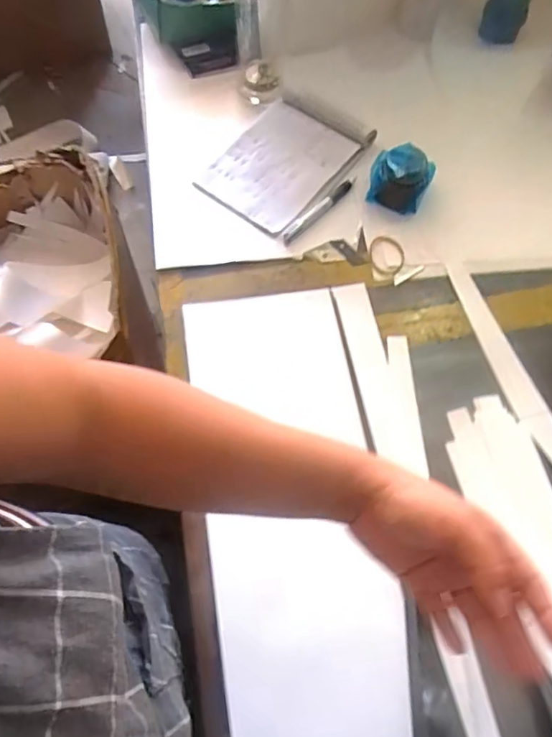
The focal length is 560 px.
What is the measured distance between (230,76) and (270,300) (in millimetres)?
394

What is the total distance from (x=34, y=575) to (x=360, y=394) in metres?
0.427

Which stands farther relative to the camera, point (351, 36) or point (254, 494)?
point (351, 36)

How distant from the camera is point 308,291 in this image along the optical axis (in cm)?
64.1

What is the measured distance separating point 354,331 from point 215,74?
0.480 metres

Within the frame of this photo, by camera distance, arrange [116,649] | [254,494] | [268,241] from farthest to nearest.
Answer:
[268,241], [254,494], [116,649]

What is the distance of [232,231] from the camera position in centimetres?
66.8

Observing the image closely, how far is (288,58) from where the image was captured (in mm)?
873

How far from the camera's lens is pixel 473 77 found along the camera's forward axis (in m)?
0.835

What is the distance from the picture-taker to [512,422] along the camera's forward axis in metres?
0.561

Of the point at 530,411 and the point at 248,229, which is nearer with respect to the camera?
the point at 530,411

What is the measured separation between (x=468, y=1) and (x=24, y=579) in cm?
95.5

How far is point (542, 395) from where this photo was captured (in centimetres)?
60.3

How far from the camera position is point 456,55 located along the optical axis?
0.863 m

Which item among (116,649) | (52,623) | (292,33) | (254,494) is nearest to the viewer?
(52,623)

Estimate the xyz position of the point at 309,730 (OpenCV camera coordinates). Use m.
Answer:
(0.026, 0.281, 0.429)

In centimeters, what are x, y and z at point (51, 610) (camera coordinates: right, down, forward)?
(-8.6, 9.3, 21.0)

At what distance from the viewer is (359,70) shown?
89.6 centimetres

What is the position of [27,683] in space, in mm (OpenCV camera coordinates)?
(-87, 111, 192)

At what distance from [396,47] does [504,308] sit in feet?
1.632

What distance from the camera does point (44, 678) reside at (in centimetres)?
19.8

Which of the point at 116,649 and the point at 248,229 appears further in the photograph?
the point at 248,229

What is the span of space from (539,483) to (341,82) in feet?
2.267
